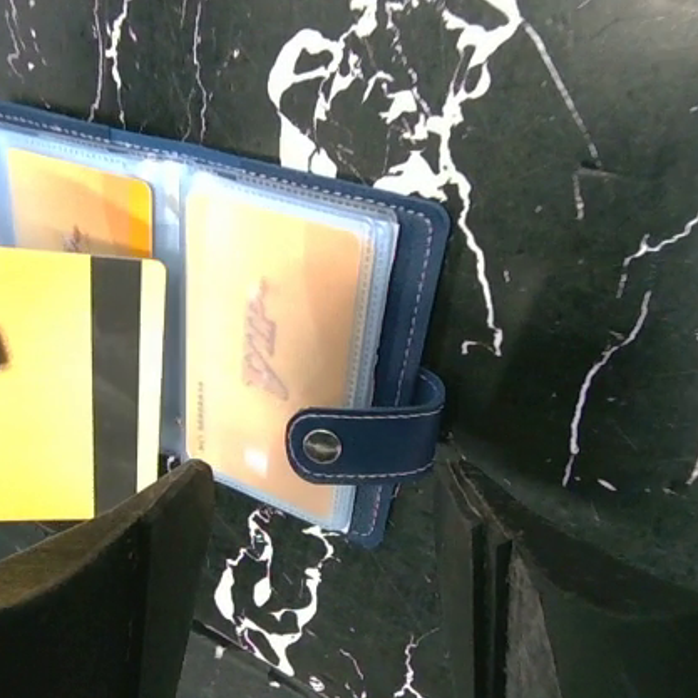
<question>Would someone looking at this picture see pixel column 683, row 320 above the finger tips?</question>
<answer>Yes</answer>
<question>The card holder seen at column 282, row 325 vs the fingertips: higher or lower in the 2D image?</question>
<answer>Higher</answer>
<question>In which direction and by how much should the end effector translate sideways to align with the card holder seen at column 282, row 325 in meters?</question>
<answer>Left 0.011 m</answer>
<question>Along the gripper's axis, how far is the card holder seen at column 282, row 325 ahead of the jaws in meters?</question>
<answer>0.045 m</answer>
